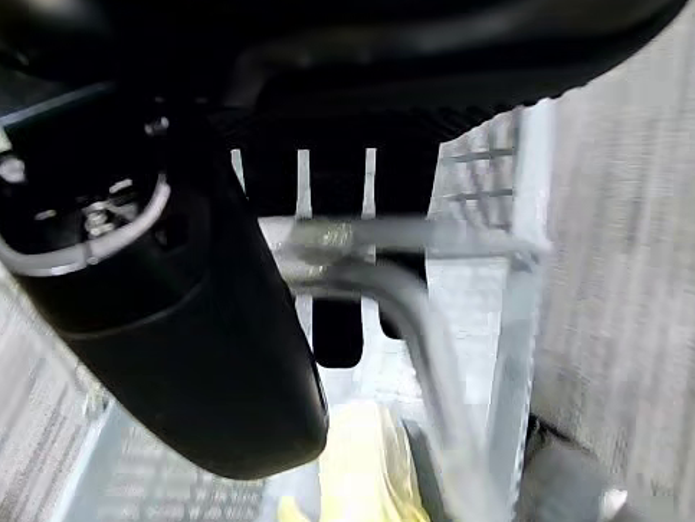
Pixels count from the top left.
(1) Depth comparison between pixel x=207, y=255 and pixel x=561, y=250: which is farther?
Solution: pixel x=561, y=250
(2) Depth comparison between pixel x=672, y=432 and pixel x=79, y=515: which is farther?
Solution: pixel x=672, y=432
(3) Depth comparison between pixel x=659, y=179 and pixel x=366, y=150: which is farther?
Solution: pixel x=659, y=179
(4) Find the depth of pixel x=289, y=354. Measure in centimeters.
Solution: ~7.5 centimeters
